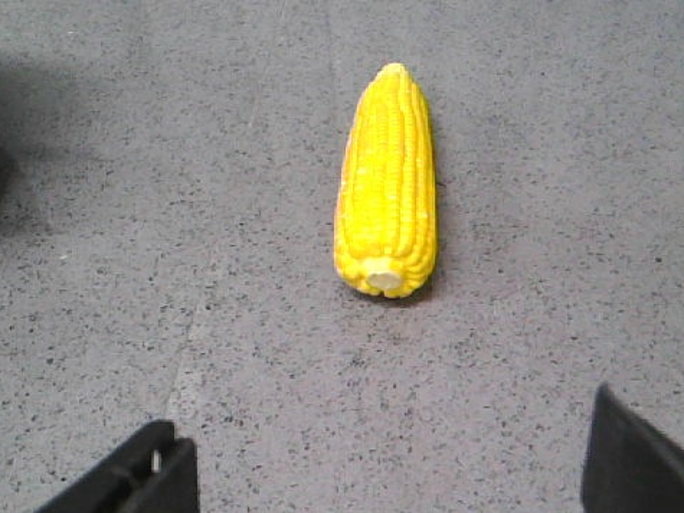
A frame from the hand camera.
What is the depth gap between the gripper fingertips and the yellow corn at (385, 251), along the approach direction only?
216 mm
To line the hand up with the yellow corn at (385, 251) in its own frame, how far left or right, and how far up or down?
1 mm right, 37 mm down
